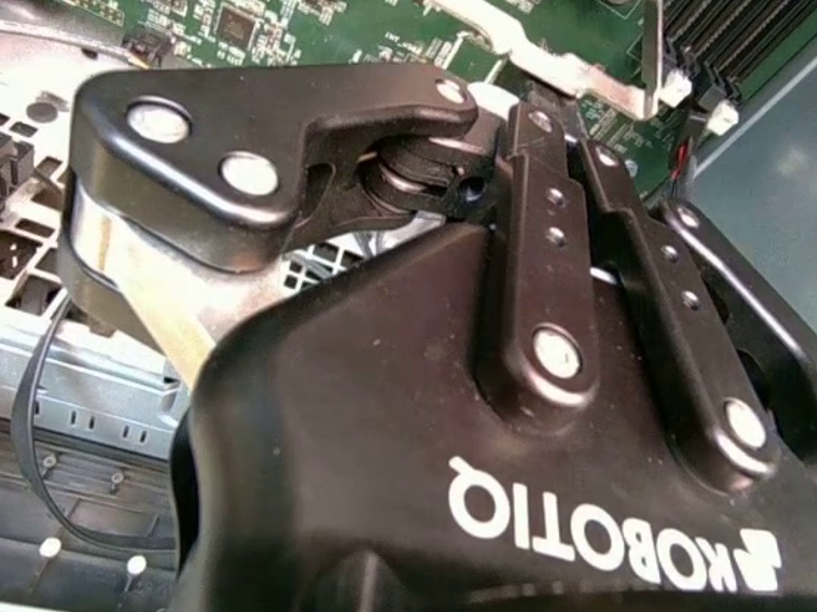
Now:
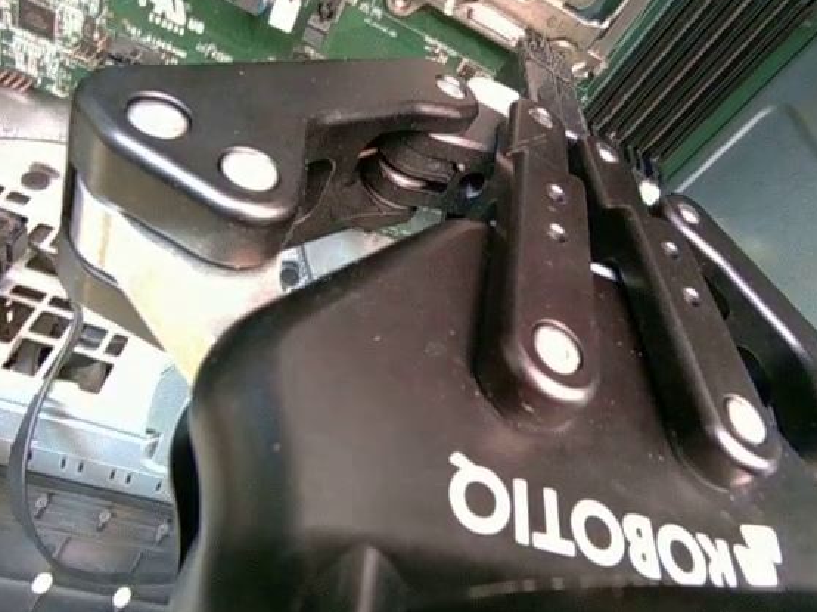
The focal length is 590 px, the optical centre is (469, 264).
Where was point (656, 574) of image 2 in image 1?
on the gripper
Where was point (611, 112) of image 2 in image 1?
[687, 23]
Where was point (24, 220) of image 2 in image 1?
[31, 147]
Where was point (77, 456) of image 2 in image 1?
[88, 409]
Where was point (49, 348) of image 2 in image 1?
[57, 288]
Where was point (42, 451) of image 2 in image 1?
[49, 403]
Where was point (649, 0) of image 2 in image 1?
out of view
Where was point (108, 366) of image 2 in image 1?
hidden
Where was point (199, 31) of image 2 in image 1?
out of view
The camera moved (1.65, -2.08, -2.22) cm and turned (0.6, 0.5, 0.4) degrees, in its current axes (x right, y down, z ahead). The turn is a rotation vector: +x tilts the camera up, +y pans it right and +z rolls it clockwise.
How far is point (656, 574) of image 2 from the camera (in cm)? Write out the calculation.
In image 1: it moves with the camera, so can't triangulate
Depth by eye ≈ 5.5 cm
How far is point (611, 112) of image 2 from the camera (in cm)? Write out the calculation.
In image 1: (687, 23)
Lens distortion: small
With the camera's turn undone = (687, 23) rotated by (-0.6, -0.5, -0.4) degrees = (679, 29)
Disparity in y = 29 − 112 = -83 px
Pixels from centre = 29 − 264 = -235 px
Depth = (focal length × move down − pixels from centre × move ahead) ÷ disparity = (590 × (-2.08) − (-235) × (-2.22)) ÷ (-83) = (-1227.2 − 521.7) ÷ (-83) = -1748.9 ÷ (-83) = 21.1 cm
